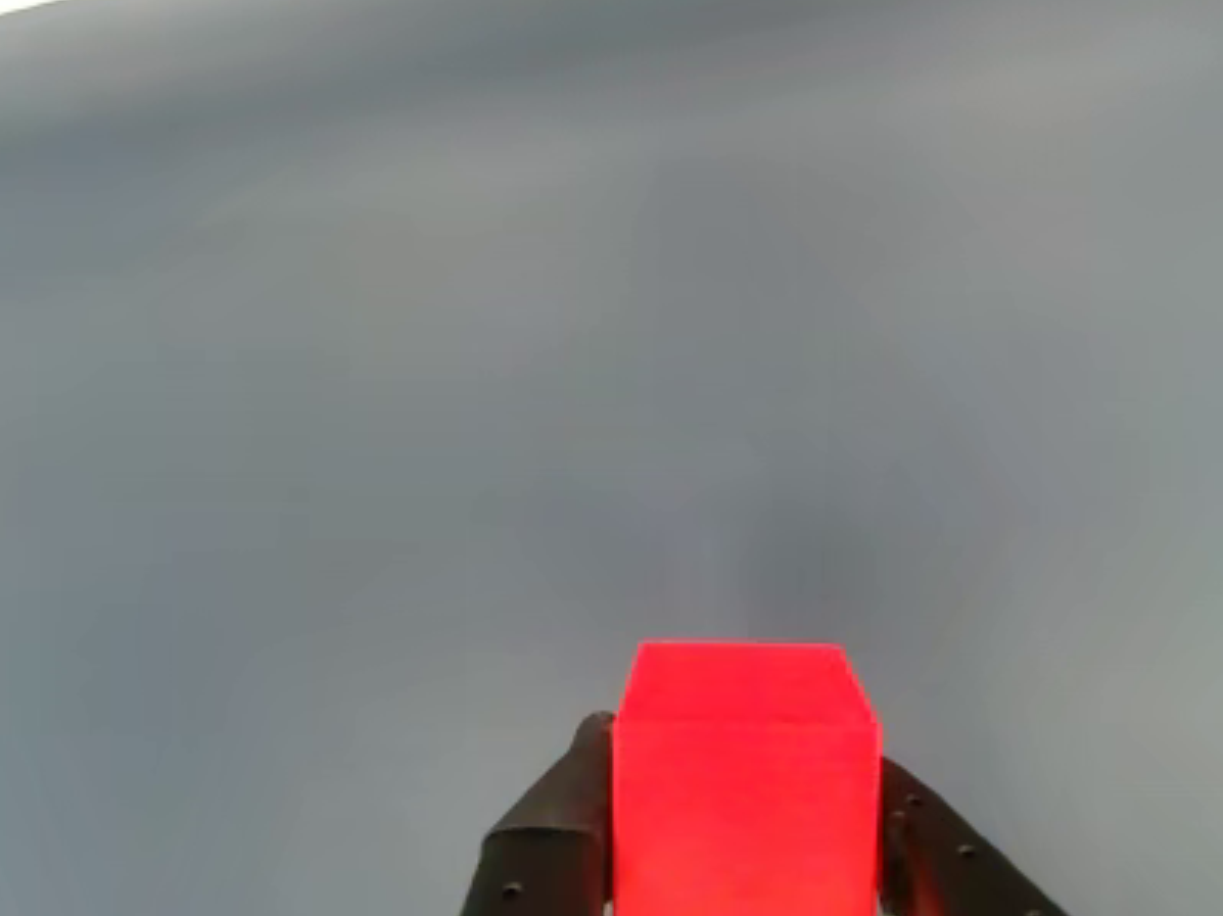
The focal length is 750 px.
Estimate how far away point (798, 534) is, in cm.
20.8
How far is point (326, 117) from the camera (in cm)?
20.9
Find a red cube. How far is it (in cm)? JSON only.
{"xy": [746, 807], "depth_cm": 10.4}
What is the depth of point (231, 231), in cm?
21.4
